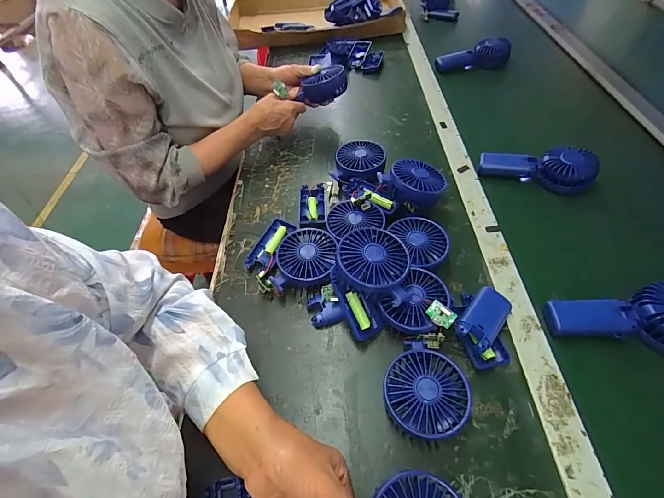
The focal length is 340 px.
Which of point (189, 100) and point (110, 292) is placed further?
point (189, 100)

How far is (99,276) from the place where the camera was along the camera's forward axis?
0.920ft

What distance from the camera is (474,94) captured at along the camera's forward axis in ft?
2.932

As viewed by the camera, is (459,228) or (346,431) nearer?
(346,431)

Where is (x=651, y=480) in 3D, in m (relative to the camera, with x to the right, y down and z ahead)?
(0.349, 0.253, 0.368)

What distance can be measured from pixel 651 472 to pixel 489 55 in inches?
33.88

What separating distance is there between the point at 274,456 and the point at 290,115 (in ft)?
1.829

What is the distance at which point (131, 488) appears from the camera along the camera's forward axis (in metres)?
0.219

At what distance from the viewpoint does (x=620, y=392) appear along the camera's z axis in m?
0.406

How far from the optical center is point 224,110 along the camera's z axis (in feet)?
2.159

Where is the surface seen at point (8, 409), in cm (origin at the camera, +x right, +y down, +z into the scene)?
(-18.0, 9.0, 18.8)

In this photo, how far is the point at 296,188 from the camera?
2.003ft

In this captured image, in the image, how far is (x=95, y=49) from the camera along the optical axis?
0.441m

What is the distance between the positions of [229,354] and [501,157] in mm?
558

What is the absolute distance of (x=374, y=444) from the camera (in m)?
0.360

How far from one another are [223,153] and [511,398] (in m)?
0.598

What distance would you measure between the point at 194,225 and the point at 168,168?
227 millimetres

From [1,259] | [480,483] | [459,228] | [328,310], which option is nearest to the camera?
[1,259]

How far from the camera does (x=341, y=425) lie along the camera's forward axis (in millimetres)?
372

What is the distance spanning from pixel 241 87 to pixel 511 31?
836 mm

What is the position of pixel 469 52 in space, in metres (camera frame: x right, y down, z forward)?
(0.342, -0.489, 0.838)

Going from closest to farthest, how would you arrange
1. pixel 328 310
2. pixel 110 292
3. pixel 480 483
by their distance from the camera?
pixel 110 292 → pixel 480 483 → pixel 328 310

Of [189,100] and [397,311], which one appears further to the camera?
[189,100]
